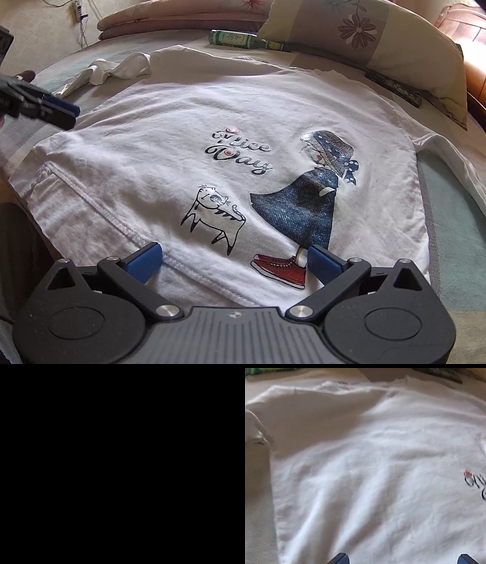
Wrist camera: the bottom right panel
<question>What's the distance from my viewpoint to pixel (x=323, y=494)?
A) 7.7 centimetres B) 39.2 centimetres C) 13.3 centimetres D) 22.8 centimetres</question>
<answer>D) 22.8 centimetres</answer>
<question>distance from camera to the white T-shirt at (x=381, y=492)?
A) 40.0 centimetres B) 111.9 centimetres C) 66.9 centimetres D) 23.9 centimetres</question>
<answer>D) 23.9 centimetres</answer>
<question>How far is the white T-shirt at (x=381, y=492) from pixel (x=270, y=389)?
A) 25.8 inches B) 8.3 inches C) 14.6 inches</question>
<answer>B) 8.3 inches</answer>
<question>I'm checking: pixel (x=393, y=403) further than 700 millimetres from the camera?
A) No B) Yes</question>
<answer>A) No</answer>
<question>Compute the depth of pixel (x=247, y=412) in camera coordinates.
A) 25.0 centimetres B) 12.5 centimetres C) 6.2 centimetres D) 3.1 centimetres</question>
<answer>A) 25.0 centimetres</answer>
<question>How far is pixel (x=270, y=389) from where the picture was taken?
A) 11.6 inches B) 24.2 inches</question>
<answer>A) 11.6 inches</answer>
